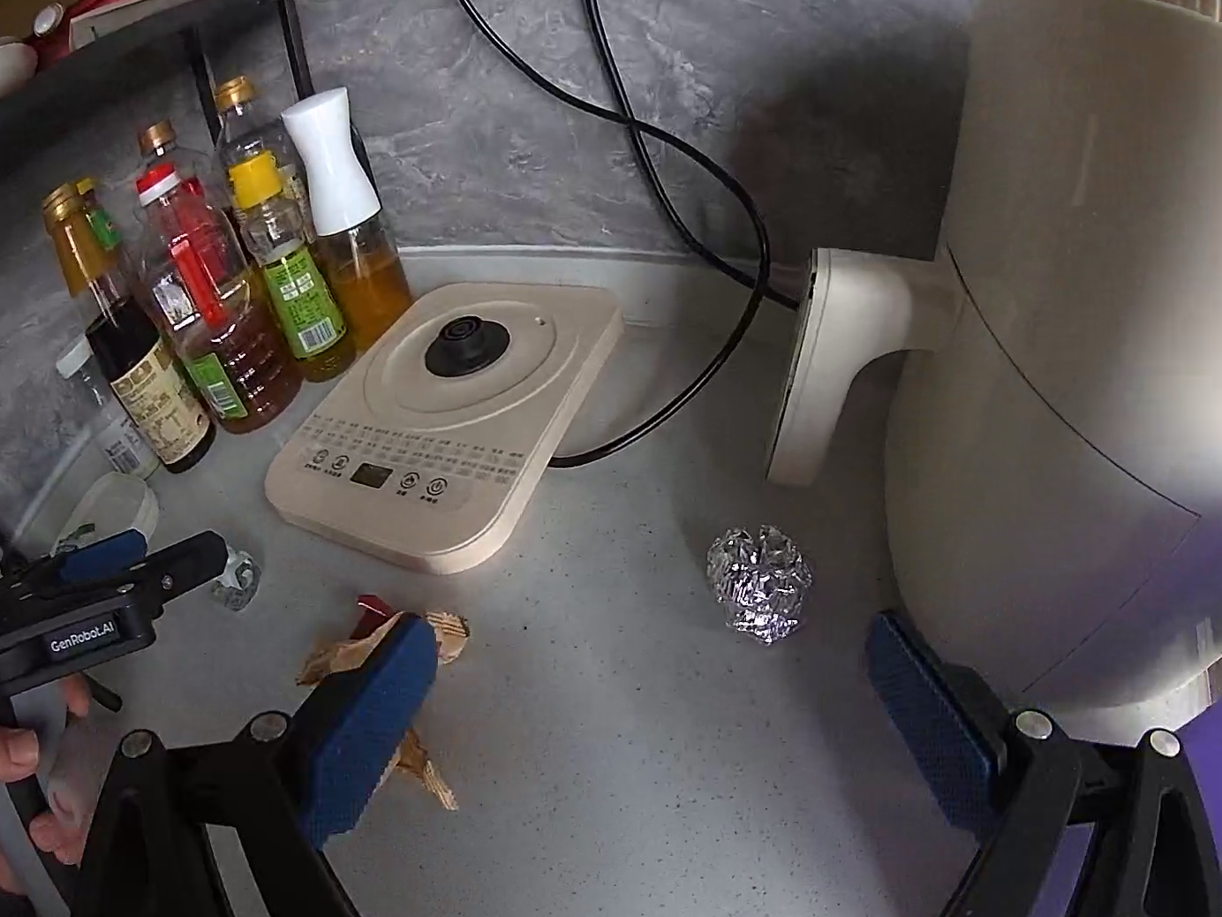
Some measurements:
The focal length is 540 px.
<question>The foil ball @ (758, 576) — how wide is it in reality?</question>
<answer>About 1.4 in across.</answer>
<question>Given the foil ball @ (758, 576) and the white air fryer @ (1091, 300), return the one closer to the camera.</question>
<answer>The white air fryer is nearer the lens.</answer>
